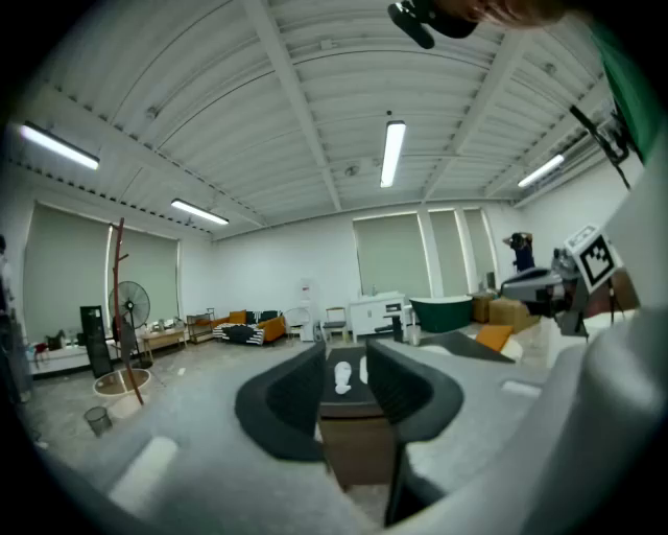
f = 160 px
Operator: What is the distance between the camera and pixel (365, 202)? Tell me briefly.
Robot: Pixel (365, 202) lies at roughly 322.9 centimeters from the camera.
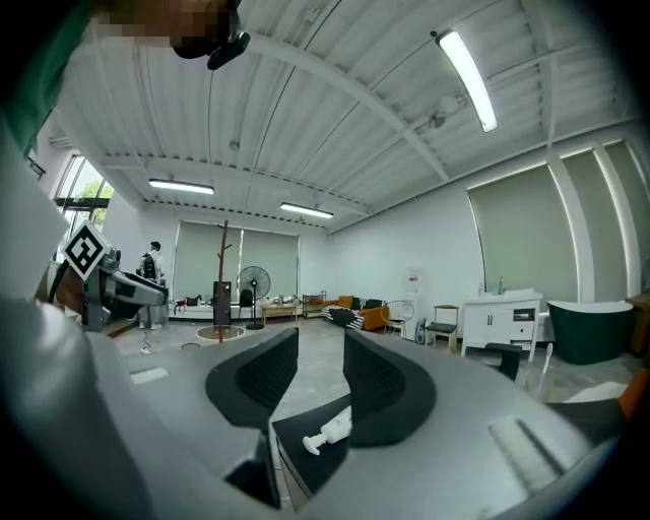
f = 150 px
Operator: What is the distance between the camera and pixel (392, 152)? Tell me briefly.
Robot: Pixel (392, 152) lies at roughly 186.6 centimeters from the camera.
